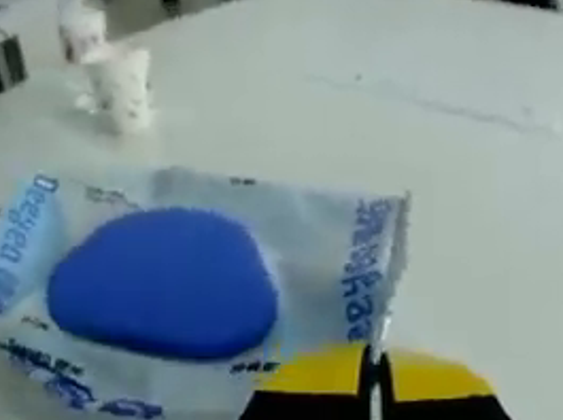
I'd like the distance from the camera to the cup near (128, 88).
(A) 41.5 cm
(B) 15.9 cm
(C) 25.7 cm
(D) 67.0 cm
(A) 41.5 cm
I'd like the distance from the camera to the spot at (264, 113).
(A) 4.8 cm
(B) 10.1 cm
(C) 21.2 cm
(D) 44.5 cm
(D) 44.5 cm
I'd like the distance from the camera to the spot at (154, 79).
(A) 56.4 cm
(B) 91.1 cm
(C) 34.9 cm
(A) 56.4 cm
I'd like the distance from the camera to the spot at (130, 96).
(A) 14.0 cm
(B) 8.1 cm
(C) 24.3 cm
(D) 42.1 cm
(D) 42.1 cm
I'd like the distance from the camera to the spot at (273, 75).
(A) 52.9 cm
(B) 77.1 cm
(A) 52.9 cm
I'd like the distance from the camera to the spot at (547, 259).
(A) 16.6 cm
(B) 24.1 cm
(B) 24.1 cm
